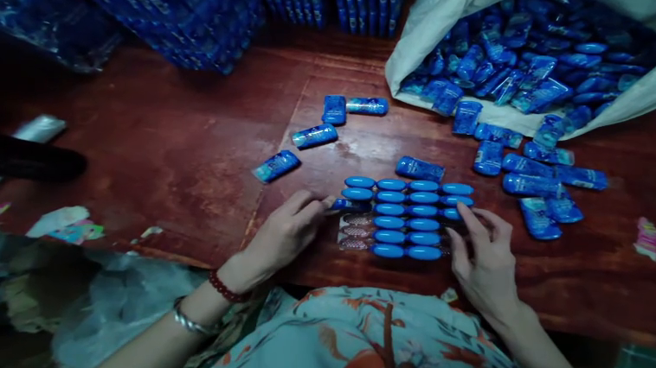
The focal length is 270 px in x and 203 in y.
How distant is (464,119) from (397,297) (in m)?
0.33

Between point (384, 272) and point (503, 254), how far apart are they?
0.519 ft

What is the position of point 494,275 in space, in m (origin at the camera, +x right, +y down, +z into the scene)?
(0.174, 0.122, 0.298)

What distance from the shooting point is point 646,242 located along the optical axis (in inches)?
13.88

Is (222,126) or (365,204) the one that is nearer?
(365,204)

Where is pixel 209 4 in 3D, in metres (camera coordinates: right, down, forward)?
(-0.179, -0.355, 0.364)

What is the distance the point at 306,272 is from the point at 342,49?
51.0 cm

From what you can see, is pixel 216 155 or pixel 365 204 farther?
pixel 216 155

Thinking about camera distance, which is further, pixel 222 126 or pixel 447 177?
pixel 222 126

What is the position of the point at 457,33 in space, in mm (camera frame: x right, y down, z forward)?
(211, -324, 365)

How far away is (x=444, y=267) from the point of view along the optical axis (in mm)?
388

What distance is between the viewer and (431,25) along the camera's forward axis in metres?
0.31

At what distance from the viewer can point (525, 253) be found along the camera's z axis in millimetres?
374

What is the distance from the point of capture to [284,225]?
307mm

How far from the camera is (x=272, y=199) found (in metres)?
0.43

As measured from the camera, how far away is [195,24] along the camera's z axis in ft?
1.19

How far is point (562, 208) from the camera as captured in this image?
0.36 m

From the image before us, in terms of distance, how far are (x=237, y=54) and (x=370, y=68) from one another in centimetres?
25.0

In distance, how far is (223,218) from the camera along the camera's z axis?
17.42 inches

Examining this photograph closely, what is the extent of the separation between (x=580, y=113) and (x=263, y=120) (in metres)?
0.50

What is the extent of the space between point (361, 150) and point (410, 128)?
0.10m
